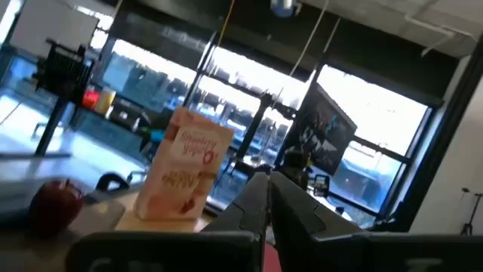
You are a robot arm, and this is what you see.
(1) Relative to the TCP, is the small red apple located at (57, 200) off to the right?
Options: No | Yes
Solution: No
(2) What's the along-axis gap between the gripper tips and the small red apple located at (57, 200)?
Options: 12 centimetres | 22 centimetres
Solution: 22 centimetres
